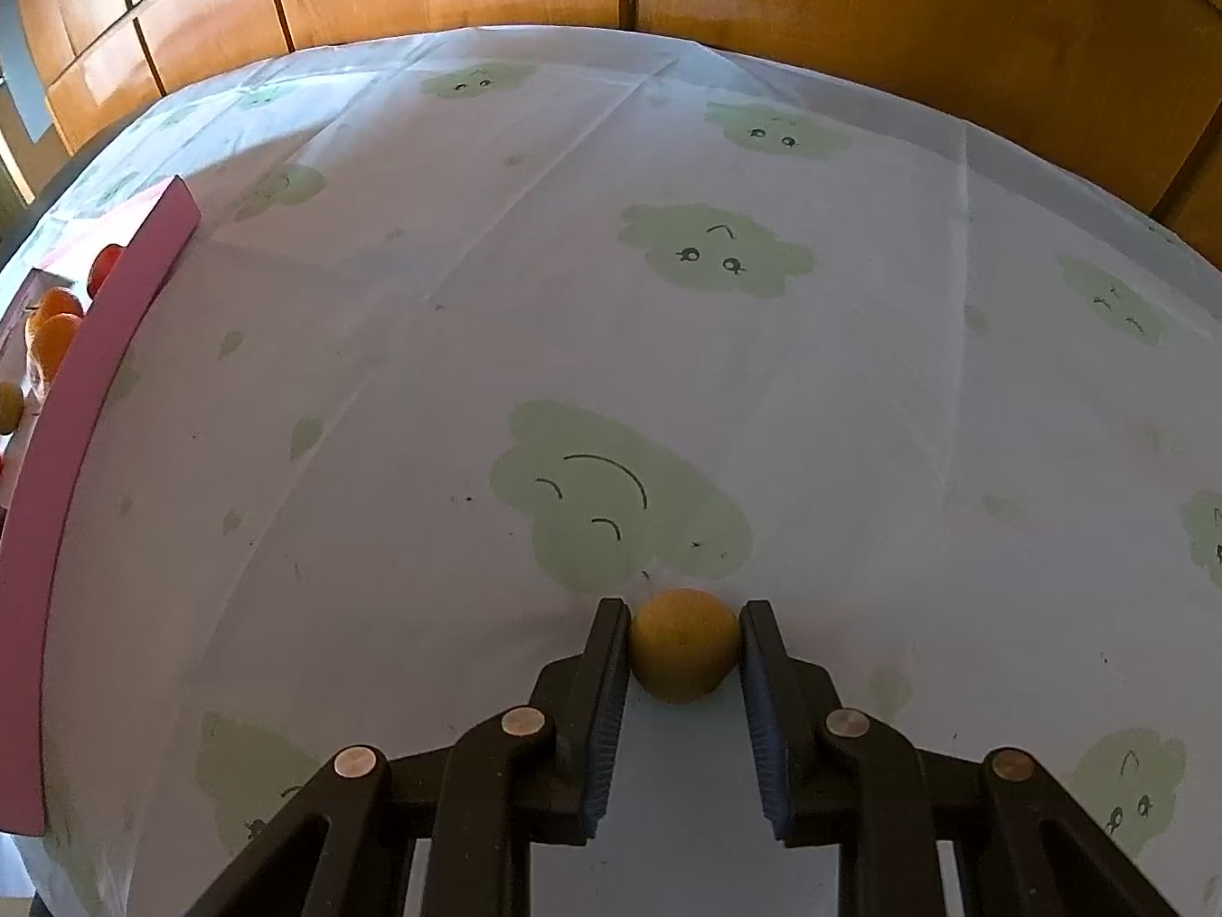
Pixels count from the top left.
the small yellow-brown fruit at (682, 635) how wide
24 millimeters
